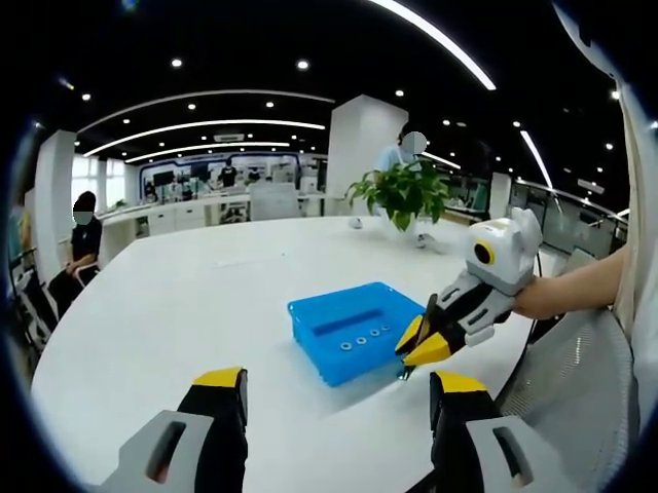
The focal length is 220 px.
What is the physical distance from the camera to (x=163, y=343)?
23.2cm

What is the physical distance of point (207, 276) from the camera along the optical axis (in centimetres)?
45.1

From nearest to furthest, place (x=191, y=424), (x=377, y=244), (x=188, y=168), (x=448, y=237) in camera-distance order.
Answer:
(x=191, y=424) < (x=377, y=244) < (x=448, y=237) < (x=188, y=168)

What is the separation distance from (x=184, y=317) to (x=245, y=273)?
204 mm

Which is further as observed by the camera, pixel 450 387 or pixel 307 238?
pixel 307 238

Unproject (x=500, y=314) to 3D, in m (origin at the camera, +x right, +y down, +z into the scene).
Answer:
(0.159, 0.047, 0.169)

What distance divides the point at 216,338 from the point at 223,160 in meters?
5.641

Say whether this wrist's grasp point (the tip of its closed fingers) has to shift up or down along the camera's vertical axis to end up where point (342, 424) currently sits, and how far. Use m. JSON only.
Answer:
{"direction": "down", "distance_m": 0.099}

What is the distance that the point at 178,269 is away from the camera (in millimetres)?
467

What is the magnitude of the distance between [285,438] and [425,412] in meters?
0.149

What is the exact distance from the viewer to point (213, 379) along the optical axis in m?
0.080

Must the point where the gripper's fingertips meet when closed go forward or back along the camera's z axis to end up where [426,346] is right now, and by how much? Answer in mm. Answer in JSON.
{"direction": "forward", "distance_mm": 77}

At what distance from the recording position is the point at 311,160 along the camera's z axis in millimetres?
5063

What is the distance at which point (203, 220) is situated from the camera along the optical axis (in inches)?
86.65

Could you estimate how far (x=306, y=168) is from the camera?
5086 mm

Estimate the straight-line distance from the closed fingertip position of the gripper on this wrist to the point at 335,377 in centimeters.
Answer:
11.7

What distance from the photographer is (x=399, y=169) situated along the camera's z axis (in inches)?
29.60

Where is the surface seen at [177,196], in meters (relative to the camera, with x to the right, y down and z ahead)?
(-4.083, -1.771, 4.070)

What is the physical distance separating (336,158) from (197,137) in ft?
12.509

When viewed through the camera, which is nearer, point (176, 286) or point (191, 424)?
point (191, 424)

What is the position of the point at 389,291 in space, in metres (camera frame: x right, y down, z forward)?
(0.081, 0.040, 0.352)

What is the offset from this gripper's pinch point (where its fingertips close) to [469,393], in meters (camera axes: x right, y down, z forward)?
(0.055, -0.001, -0.043)

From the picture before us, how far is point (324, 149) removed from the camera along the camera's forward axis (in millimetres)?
5048

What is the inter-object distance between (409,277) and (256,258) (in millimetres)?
421

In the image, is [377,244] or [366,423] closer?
[366,423]

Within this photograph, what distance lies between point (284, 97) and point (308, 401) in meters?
4.613

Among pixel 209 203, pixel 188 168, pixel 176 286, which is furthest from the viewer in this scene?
pixel 188 168
